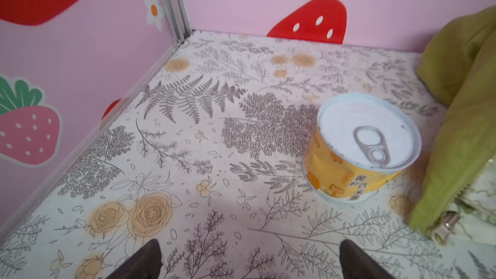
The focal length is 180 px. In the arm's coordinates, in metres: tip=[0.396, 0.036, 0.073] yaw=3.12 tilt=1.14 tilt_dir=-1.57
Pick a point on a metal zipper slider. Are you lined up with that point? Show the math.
Metal zipper slider: pixel (445, 227)
Where the gripper would land if it went straight down: (254, 268)
Gap right in the picture ≈ 0.156 m
Gap up in the picture ≈ 0.022 m
Picture right, in the arm's axes = (cos(yaw), sin(yaw)) = (cos(3.12), sin(3.12)) = (-1.000, 0.022)
Picture up, in the arm's axes = (-sin(yaw), cos(yaw)) = (-0.022, -1.000)
Move = gap right * picture right + gap up * picture up = 0.156 * (-1.000, 0.022) + 0.022 * (-0.022, -1.000) = (-0.156, -0.019) m
Goal = tip + move = (0.396, 0.036) + (-0.156, -0.019) = (0.240, 0.017) m
Distance to move = sqrt((-0.156)^2 + (-0.019)^2) = 0.157 m
Lined up (within 0.02 m)? 0.157 >= 0.02, so no
